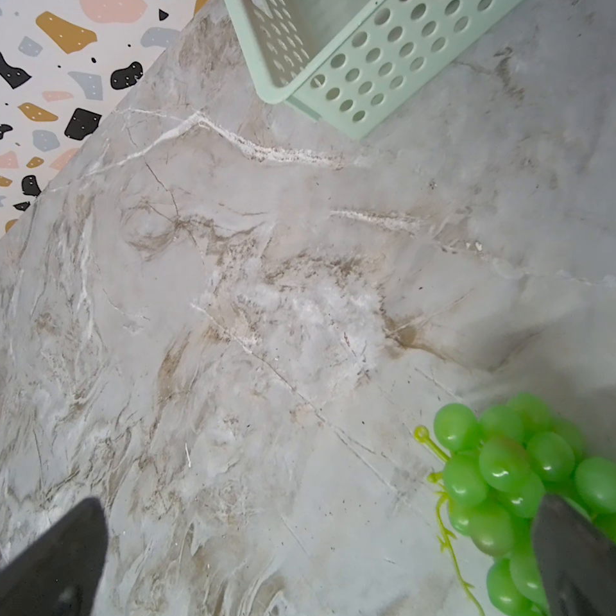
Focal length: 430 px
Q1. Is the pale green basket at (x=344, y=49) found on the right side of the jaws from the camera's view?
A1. yes

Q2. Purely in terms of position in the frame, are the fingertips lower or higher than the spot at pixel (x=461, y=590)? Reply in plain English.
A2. In the frame, the fingertips appear higher than the spot at pixel (x=461, y=590).

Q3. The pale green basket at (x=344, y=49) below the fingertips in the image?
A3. No.

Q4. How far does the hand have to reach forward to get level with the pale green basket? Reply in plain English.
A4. The along-axis distance from the fingertips to the pale green basket works out to 7.3 inches.

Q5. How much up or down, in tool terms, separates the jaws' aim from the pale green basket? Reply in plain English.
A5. According to the wrist camera, the pale green basket sits relative to the claw's center line at 3.3 inches up.

